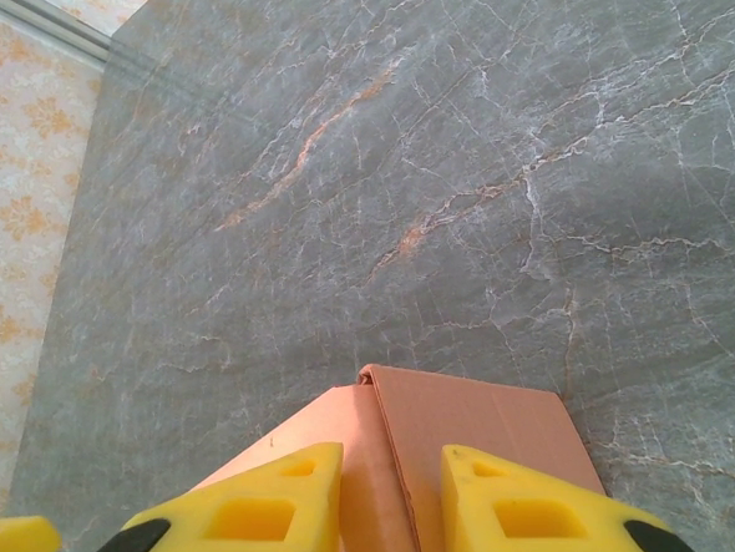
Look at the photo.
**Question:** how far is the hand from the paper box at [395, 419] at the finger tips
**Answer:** 0.4 in

